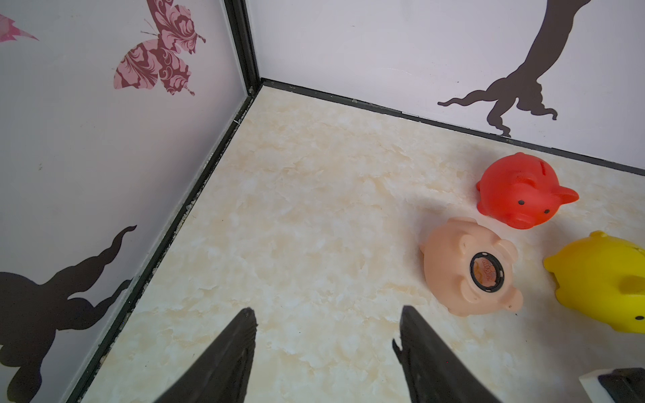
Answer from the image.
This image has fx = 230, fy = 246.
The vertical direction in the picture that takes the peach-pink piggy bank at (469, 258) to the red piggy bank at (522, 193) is up.
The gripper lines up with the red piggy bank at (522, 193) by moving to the right.
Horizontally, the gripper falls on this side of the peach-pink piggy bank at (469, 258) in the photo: left
